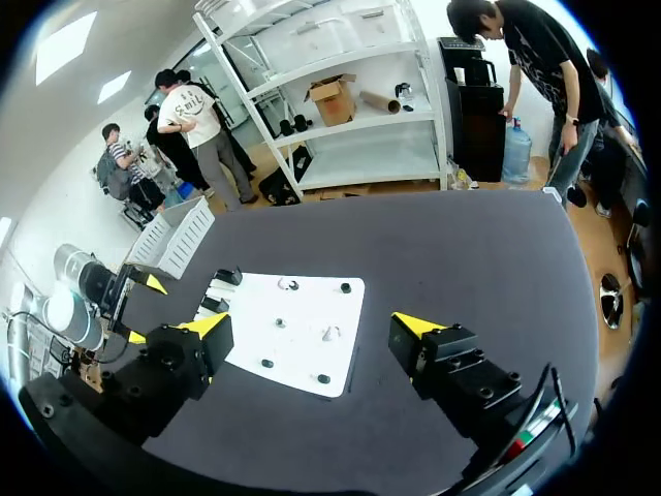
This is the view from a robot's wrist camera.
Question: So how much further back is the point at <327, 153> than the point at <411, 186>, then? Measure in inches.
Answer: 17.2 inches

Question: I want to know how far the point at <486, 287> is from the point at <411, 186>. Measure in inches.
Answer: 54.5 inches

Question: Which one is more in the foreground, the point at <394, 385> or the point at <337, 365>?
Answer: The point at <394, 385>

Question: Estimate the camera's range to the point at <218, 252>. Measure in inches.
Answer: 18.5 inches

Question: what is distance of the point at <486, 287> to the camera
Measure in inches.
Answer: 8.3 inches

